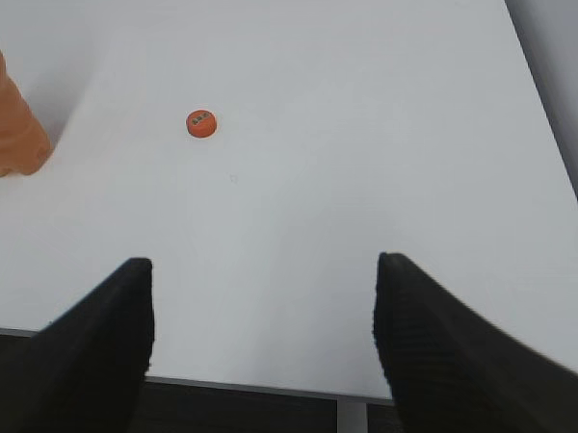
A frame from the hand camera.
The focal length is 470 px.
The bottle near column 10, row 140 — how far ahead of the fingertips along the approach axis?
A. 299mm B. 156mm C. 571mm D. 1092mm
A
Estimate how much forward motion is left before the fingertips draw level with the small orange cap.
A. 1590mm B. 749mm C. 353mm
C
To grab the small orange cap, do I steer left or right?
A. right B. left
B
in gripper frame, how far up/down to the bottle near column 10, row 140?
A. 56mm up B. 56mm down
B
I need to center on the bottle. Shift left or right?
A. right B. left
B
